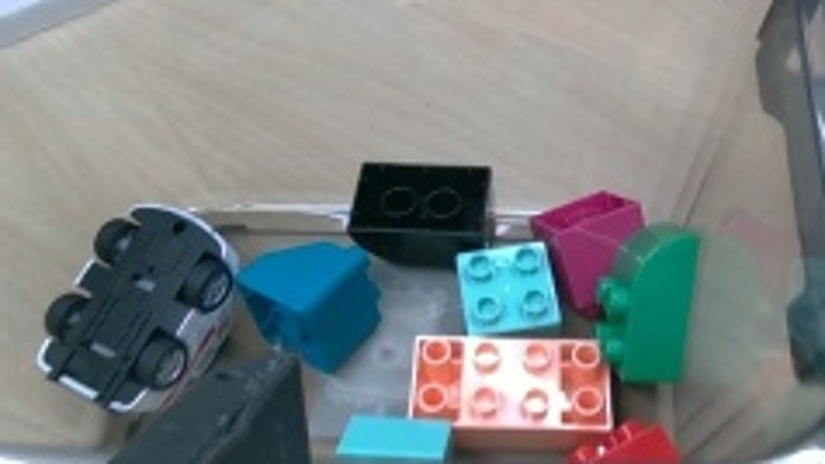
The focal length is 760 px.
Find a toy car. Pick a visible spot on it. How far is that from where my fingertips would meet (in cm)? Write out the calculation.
Where the fingertips would meet: at (585, 383), depth ≈ 11.2 cm
Toy car: at (133, 299), depth ≈ 23.5 cm
Ahead = object depth - fingertip depth = 23.5 - 11.2 = 12.3 cm
Right of the fingertips ≈ -13.2 cm
Down from the fingertips ≈ -1.9 cm
Total distance = √(ahead² + right² + down²) = √(12.3² + (-13.2)² + (-1.9)²) = 18.1 cm
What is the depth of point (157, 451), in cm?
7.1
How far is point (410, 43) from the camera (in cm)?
33.7
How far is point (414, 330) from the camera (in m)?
0.27
